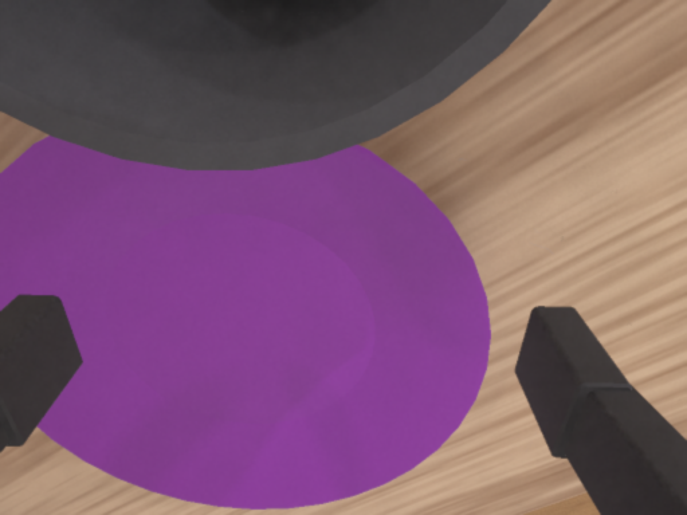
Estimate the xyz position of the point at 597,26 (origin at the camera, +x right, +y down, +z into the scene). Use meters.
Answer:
(0.072, -0.066, 0.129)

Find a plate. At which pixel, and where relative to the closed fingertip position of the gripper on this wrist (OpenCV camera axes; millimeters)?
(247, 321), offset (-27, 7, 72)

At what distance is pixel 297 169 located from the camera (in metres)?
0.14

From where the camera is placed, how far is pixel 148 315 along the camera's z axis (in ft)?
0.59

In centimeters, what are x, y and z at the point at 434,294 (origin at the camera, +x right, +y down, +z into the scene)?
(3.2, 1.3, 15.9)

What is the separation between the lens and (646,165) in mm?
149

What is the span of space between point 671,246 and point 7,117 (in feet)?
0.76

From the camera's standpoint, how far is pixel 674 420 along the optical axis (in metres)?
0.21

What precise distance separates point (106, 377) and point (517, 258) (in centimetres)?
17.4

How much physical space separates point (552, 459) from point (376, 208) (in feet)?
0.56

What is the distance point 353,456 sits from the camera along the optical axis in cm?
20.6

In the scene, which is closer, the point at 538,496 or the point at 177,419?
the point at 177,419

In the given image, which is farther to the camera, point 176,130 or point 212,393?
point 212,393

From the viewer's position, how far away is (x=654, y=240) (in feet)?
0.54

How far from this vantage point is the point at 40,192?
0.14m

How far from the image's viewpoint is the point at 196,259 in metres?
0.17

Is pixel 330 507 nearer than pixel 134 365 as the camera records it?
No

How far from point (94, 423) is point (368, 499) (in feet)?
0.47
